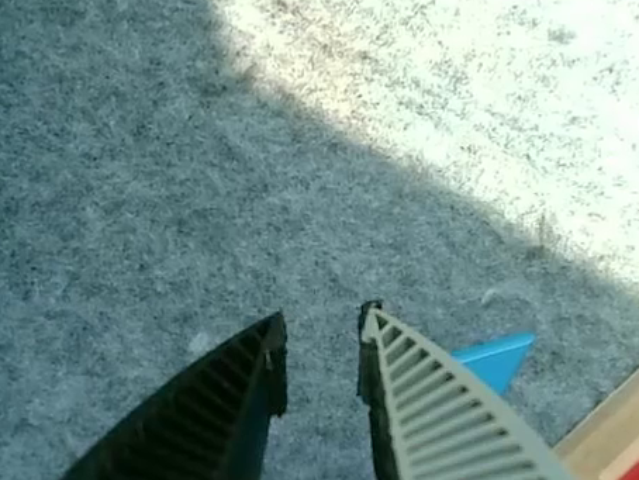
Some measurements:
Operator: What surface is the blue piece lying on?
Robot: The blue piece is lying on a grey, felt-like surface.
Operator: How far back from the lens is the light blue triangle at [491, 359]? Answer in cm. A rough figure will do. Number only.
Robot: 17
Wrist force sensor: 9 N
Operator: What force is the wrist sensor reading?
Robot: 9 N
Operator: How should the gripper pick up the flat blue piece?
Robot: Grip it gently by its edges.
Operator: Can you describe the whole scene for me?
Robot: Two ribbed gripper fingers point into view over a grey, fuzzy surface, with a blue pointed piece partly hidden behind the right finger. Bright light falls across the upper right while the rest is in shadow. A wooden edge and a bit of red show in the lower right corner.
